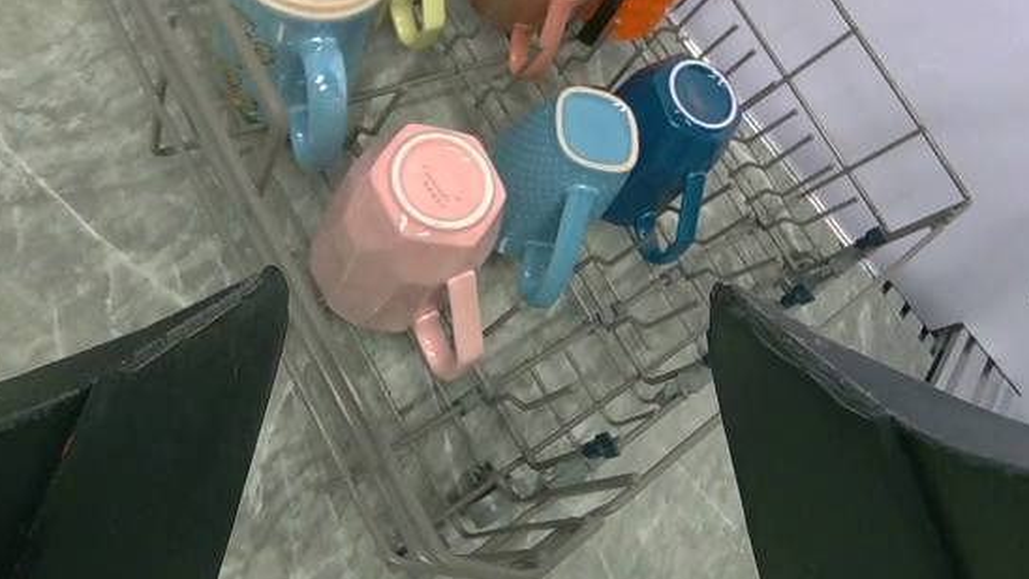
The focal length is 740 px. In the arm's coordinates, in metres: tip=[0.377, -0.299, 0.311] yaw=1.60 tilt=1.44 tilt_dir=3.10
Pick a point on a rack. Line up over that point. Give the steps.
Rack: pixel (479, 476)
Where the gripper would land: (249, 503)
Gap right in the image ≈ 0.128 m
Gap up in the image ≈ 0.026 m
Image right, in the arm's axes = (cos(yaw), sin(yaw)) = (cos(1.60), sin(1.60)) = (-0.029, 1.000)
Image up, in the arm's axes = (-sin(yaw), cos(yaw)) = (-1.000, -0.029)
Move = gap right * image right + gap up * image up = 0.128 * (-0.029, 1.000) + 0.026 * (-1.000, -0.029) = (-0.030, 0.127) m
Target = tip + move = (0.377, -0.299) + (-0.030, 0.127) = (0.347, -0.172) m
Distance to move = sqrt((-0.030)^2 + 0.127^2) = 0.130 m
Lined up before the move (within 0.02 m)? 0.130 >= 0.02, so no
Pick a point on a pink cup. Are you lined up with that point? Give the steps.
Pink cup: pixel (412, 220)
Where the gripper would land: (249, 503)
Gap right in the image ≈ 0.025 m
Gap up in the image ≈ 0.096 m
Image right, in the arm's axes = (cos(yaw), sin(yaw)) = (cos(1.60), sin(1.60)) = (-0.029, 1.000)
Image up, in the arm's axes = (-sin(yaw), cos(yaw)) = (-1.000, -0.029)
Move = gap right * image right + gap up * image up = 0.025 * (-0.029, 1.000) + 0.096 * (-1.000, -0.029) = (-0.097, 0.022) m
Target = tip + move = (0.377, -0.299) + (-0.097, 0.022) = (0.280, -0.277) m
Distance to move = sqrt((-0.097)^2 + 0.022^2) = 0.099 m
Lined up (within 0.02 m)? 0.099 >= 0.02, so no
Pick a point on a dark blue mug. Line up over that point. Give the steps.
Dark blue mug: pixel (680, 98)
Where the gripper would land: (249, 503)
Gap right in the image ≈ 0.176 m
Gap up in the image ≈ 0.216 m
Image right, in the arm's axes = (cos(yaw), sin(yaw)) = (cos(1.60), sin(1.60)) = (-0.029, 1.000)
Image up, in the arm's axes = (-sin(yaw), cos(yaw)) = (-1.000, -0.029)
Move = gap right * image right + gap up * image up = 0.176 * (-0.029, 1.000) + 0.216 * (-1.000, -0.029) = (-0.221, 0.170) m
Target = tip + move = (0.377, -0.299) + (-0.221, 0.170) = (0.156, -0.129) m
Distance to move = sqrt((-0.221)^2 + 0.170^2) = 0.279 m
Lined up before the move (within 0.02 m)? 0.279 >= 0.02, so no
